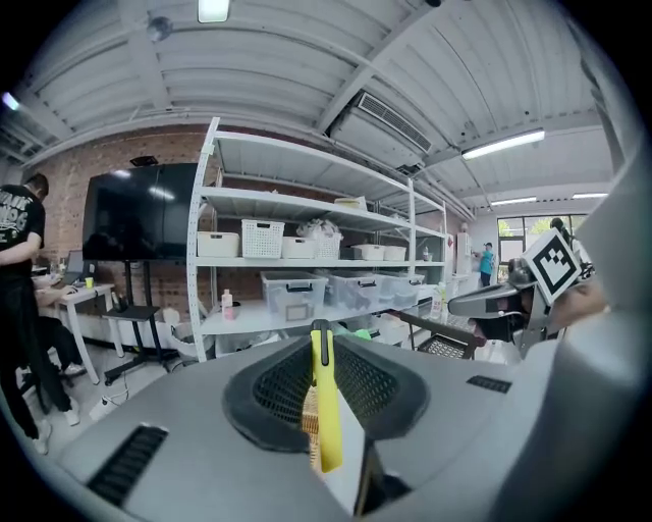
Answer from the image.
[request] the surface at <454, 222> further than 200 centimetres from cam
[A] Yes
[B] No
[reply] A
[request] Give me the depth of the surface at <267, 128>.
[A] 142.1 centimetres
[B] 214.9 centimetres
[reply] A
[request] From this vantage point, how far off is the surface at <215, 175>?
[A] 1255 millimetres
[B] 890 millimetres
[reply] A
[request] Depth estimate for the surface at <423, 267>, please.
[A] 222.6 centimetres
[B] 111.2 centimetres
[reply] A
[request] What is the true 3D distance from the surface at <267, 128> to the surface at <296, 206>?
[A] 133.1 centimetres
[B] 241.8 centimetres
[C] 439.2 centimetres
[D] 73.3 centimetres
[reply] A
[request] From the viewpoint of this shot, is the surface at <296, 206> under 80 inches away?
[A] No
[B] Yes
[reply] B
